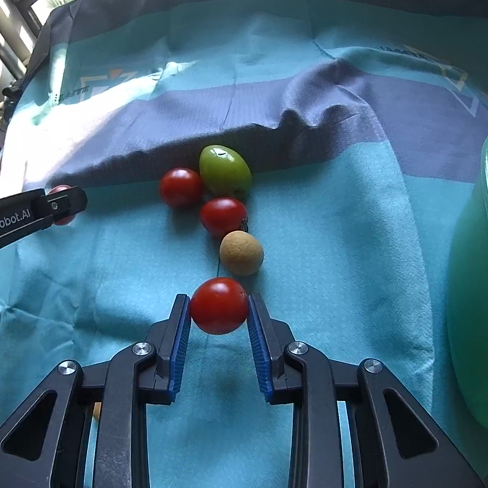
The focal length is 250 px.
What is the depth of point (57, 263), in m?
0.194
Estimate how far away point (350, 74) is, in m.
0.212
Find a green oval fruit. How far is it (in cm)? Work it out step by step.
Pixel: (225, 171)
Endpoints: (199, 169), (251, 175)
Span in pixels = √((251 − 199)² + (175 − 169)²) = 52 px
True span ≈ 3.7 cm
Depth = focal length × true span / span in pixels = 250 × 3.7 / 52 = 17.8 cm
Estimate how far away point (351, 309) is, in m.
0.124
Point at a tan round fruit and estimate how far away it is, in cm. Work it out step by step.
Pixel: (241, 253)
Endpoints: (220, 244), (261, 264)
Span in pixels = √((261 − 220)² + (264 − 244)²) = 46 px
True span ≈ 2.6 cm
Depth = focal length × true span / span in pixels = 250 × 2.6 / 46 = 14.1 cm
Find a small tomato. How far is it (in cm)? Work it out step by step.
Pixel: (223, 217)
Endpoints: (202, 224), (245, 206)
Span in pixels = √((245 − 202)² + (224 − 206)²) = 47 px
True span ≈ 3.0 cm
Depth = focal length × true span / span in pixels = 250 × 3.0 / 47 = 16.0 cm
